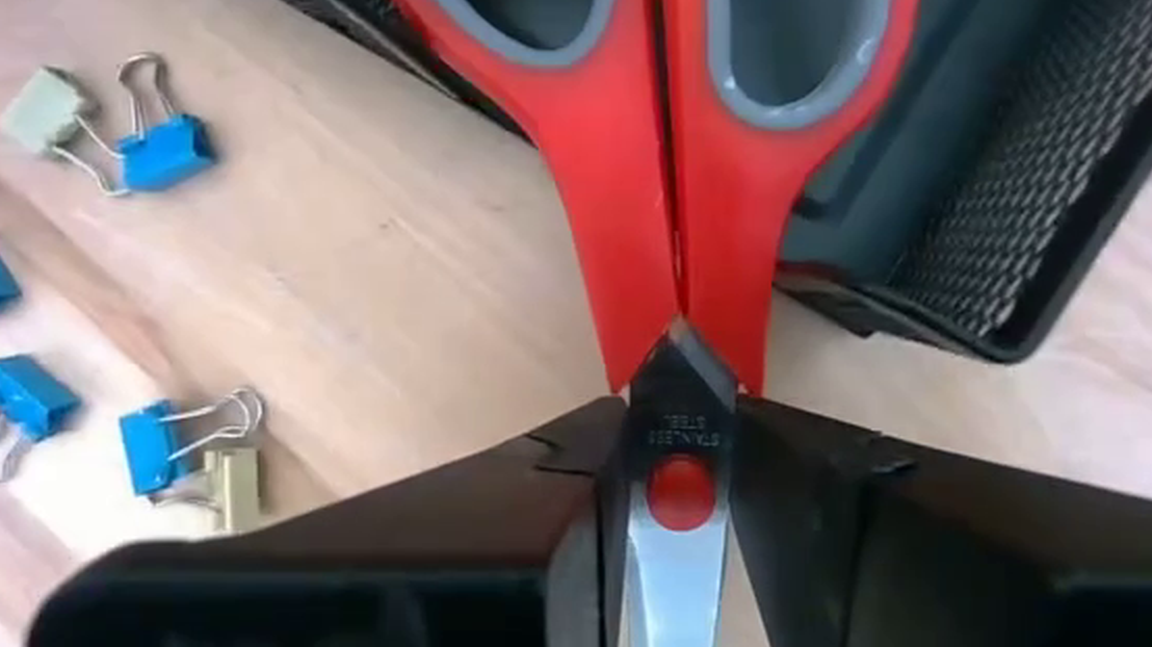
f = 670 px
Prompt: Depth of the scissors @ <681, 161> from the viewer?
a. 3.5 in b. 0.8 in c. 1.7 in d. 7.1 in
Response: a. 3.5 in

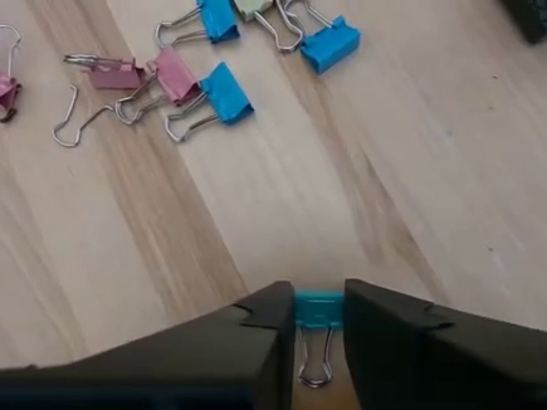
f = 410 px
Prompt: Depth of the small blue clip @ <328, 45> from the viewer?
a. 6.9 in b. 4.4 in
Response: b. 4.4 in

